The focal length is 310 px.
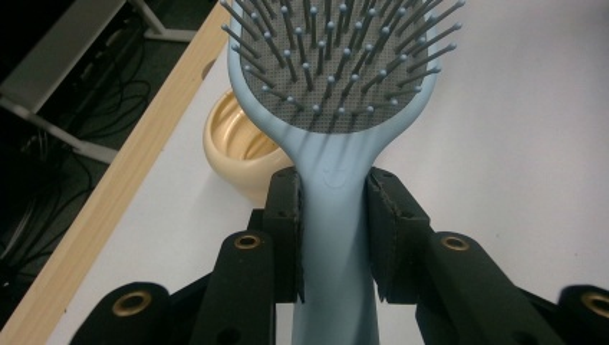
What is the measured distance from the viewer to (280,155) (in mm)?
219

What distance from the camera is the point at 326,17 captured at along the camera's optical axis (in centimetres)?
8.0

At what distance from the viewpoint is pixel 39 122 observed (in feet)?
4.280

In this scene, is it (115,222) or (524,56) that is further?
(115,222)

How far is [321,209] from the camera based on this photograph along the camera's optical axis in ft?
0.284

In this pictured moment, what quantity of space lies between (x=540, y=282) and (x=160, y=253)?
33.8 cm

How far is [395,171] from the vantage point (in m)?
0.292

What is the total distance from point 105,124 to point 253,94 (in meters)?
1.784

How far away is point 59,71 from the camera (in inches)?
53.84

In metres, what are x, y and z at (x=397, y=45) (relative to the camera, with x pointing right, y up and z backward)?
(0.025, 0.034, -0.083)

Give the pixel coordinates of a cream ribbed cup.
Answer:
[236, 151]

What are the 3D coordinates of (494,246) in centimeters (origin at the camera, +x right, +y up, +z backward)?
(15.0, -5.8, -24.4)

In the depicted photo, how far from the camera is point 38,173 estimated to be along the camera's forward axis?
120.3 cm

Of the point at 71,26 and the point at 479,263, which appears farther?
the point at 71,26

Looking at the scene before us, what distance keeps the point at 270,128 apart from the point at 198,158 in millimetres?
302

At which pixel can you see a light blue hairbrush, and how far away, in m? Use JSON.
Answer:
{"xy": [338, 108], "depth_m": 0.082}

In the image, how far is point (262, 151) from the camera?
0.285 m

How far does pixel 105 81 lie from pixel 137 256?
1.769 meters

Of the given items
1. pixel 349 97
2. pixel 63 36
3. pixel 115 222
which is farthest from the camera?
pixel 63 36
